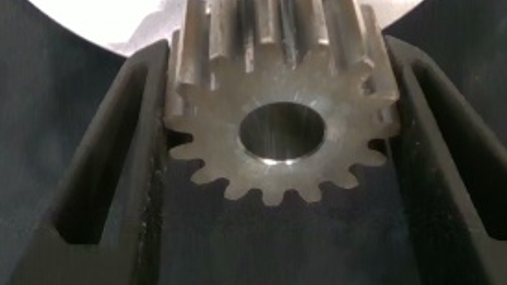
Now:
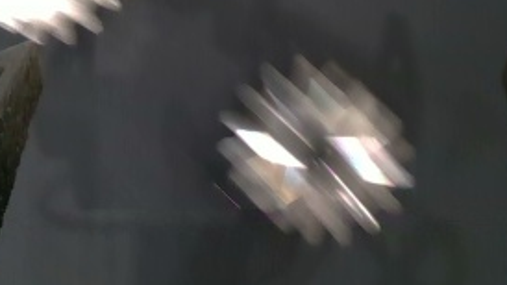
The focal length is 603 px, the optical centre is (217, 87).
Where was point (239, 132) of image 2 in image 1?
hidden
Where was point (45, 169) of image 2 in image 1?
[193, 243]
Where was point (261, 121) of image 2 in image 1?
hidden
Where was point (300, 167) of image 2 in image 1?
out of view
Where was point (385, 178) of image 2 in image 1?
out of view
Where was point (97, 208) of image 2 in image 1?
out of view
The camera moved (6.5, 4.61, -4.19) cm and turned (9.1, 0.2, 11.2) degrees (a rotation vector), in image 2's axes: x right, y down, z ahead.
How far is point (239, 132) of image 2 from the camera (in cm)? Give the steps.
In image 1: hidden, so can't triangulate
Estimated depth ≈ 21.0 cm
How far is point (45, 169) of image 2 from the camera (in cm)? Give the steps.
In image 1: (193, 243)
Lens distortion: small
With the camera's turn undone = (193, 243) rotated by (-9.1, -0.2, -11.2) degrees = (232, 352)
Shift in x = 232 - 45 = 187 px
Pixels from centre = 232 - 217 = 15 px
Depth = (focal length * move right - pixels from centre * move ahead) / shift = (603 * 6.5 - 15 * (-4.19)) / 187 = (3919.5 - (-62.85)) / 187 = 3982.35 / 187 = 21.3 cm
